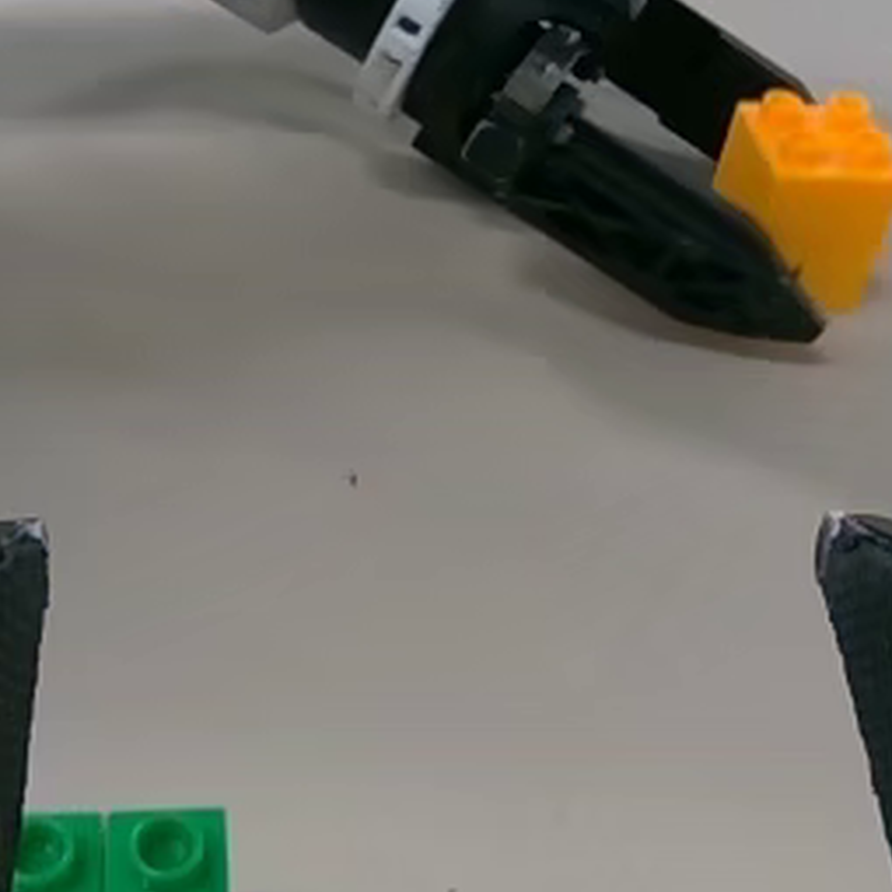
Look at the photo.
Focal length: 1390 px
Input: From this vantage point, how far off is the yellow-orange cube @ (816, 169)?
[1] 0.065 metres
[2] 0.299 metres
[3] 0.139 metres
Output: 2
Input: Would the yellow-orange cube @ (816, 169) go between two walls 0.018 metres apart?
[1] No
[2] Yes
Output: 1
